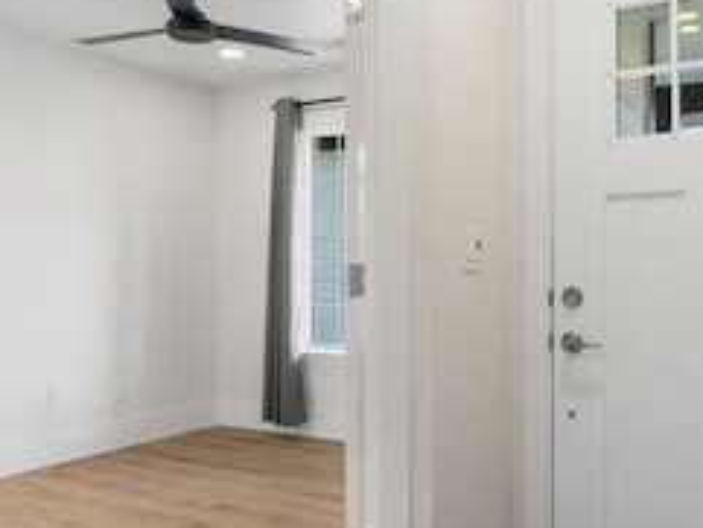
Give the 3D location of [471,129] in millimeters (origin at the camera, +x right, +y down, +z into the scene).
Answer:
(356, -387, 2254)

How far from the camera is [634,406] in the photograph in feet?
7.53

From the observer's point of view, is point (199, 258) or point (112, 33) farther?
point (199, 258)

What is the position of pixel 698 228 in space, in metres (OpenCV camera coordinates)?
(1.01, -0.10, 2.19)

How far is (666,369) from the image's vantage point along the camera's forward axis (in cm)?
225

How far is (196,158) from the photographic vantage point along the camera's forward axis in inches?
229

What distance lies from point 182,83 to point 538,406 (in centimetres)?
407

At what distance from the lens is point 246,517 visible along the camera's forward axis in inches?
144

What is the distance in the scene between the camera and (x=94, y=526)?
11.7ft

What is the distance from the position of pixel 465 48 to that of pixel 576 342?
3.11 ft

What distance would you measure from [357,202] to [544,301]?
704mm

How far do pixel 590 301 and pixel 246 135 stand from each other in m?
3.86

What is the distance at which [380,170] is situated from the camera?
2.04 meters

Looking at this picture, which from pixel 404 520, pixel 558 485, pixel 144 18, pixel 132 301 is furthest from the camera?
pixel 132 301

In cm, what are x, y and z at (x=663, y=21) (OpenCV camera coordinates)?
(94, -72, 227)

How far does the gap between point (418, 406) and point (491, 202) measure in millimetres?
696

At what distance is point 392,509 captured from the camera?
201 cm

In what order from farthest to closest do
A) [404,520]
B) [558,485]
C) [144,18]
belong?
[144,18], [558,485], [404,520]

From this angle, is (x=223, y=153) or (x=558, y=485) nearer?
(x=558, y=485)

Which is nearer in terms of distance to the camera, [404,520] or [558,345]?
[404,520]

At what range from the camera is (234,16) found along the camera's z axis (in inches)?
169

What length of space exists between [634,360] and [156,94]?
411 cm

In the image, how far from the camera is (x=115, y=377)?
206 inches
